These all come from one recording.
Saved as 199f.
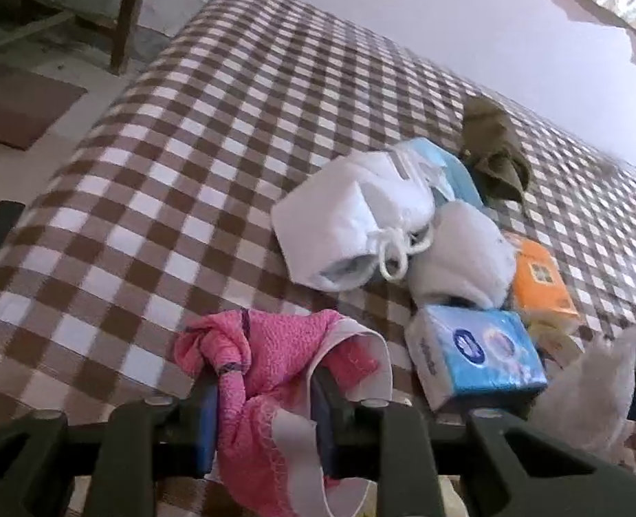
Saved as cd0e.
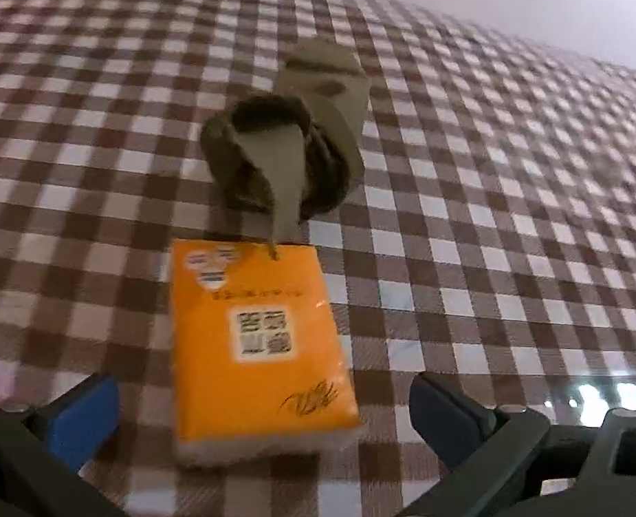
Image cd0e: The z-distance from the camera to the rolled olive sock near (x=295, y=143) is 6.3 inches.
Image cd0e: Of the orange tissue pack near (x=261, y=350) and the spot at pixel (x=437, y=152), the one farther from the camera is the spot at pixel (x=437, y=152).
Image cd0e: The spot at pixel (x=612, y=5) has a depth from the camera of 29.7 inches.
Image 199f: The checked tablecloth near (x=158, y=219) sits 8.8 inches from the camera.
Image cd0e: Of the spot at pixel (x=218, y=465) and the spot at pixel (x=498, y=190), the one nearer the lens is the spot at pixel (x=218, y=465).
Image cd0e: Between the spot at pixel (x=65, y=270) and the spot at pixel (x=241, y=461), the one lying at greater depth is the spot at pixel (x=65, y=270).
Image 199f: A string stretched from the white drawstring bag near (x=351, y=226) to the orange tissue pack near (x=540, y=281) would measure 5.5 inches.
